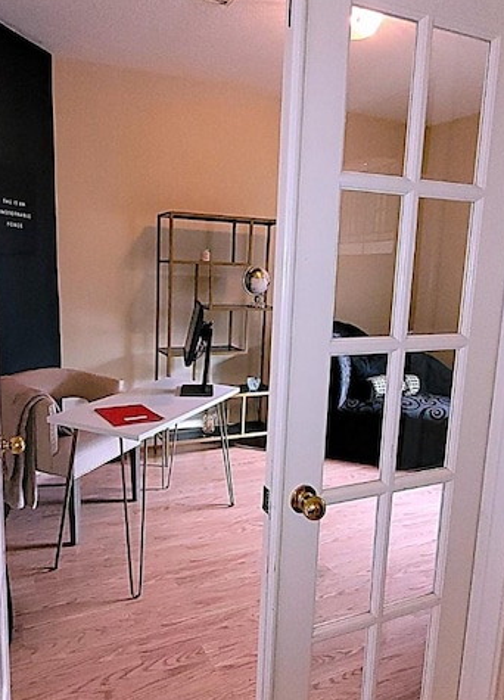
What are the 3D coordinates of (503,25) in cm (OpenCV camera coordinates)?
(55, -71, 114)

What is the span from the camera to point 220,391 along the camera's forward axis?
9.21ft

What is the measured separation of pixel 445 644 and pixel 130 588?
138 cm

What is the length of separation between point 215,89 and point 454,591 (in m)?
3.38

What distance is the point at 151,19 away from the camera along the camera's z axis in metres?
2.51

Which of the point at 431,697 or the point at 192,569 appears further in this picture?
the point at 192,569

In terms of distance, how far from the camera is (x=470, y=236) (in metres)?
1.22

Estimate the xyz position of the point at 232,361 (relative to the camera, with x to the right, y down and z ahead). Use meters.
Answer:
(-0.16, 0.09, 4.16)

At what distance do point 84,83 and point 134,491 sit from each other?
255cm

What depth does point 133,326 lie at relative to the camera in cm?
374

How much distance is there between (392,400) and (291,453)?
278 mm

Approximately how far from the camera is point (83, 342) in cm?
358

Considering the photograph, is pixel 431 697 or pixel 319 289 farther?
pixel 431 697

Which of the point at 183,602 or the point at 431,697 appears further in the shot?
the point at 183,602

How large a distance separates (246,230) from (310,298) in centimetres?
307

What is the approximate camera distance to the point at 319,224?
1026 millimetres

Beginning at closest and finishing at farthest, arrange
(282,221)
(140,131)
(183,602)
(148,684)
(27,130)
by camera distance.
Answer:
(282,221) → (148,684) → (183,602) → (27,130) → (140,131)

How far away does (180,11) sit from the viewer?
94.6 inches

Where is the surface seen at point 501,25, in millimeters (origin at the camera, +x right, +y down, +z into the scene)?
(544, -708, 1138)

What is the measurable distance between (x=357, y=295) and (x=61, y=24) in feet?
7.90

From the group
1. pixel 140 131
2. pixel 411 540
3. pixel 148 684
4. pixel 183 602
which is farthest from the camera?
pixel 140 131

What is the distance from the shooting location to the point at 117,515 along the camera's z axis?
2.93 meters

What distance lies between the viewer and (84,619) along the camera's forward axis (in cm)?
209
